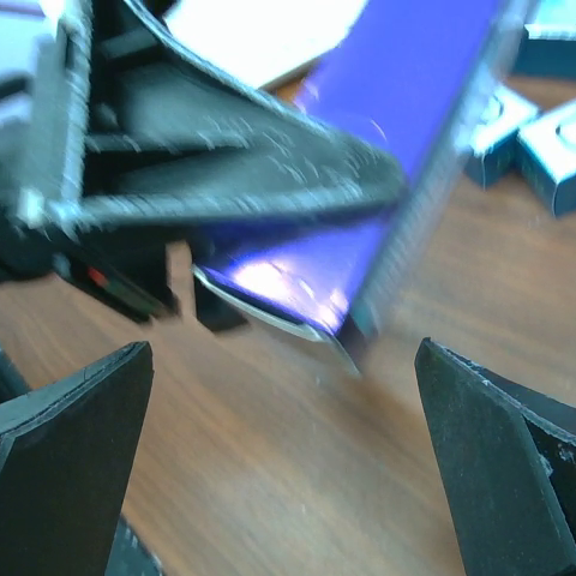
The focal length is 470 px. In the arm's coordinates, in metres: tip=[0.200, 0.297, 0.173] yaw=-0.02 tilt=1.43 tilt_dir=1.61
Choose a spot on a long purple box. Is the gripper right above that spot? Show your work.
Long purple box: pixel (409, 83)
Spot straight below the gripper: (282, 352)
Offset right in the image ≈ 0.054 m
Offset up in the image ≈ 0.053 m
Image right, in the arm's axes = (cos(yaw), sin(yaw)) = (cos(-0.02), sin(-0.02)) = (1.000, -0.020)
Image up, in the arm's axes = (-sin(yaw), cos(yaw)) = (0.020, 1.000)
Move = offset right · image right + offset up · image up = 0.054 · (1.000, -0.020) + 0.053 · (0.020, 1.000) = (0.055, 0.052) m
Goal = tip + move = (0.200, 0.297) + (0.055, 0.052) = (0.255, 0.349) m
Distance to move = √(0.055² + 0.052²) = 0.076 m
Lined up (within 0.02 m)? 0.076 ≥ 0.02, so no
